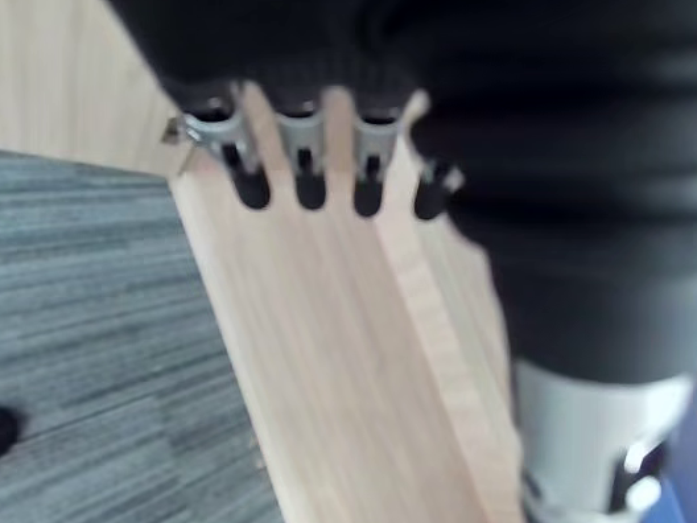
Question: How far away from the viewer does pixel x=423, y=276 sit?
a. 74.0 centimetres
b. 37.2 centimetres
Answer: a. 74.0 centimetres

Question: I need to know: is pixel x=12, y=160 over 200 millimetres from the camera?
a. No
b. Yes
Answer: b. Yes

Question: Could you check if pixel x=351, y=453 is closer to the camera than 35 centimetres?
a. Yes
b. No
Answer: b. No

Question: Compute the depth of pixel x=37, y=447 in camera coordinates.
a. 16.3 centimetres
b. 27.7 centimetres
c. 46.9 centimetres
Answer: c. 46.9 centimetres

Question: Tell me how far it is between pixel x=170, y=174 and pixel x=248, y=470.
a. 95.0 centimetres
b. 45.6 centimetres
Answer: b. 45.6 centimetres

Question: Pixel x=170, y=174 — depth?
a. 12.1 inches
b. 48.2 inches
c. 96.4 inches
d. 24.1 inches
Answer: d. 24.1 inches

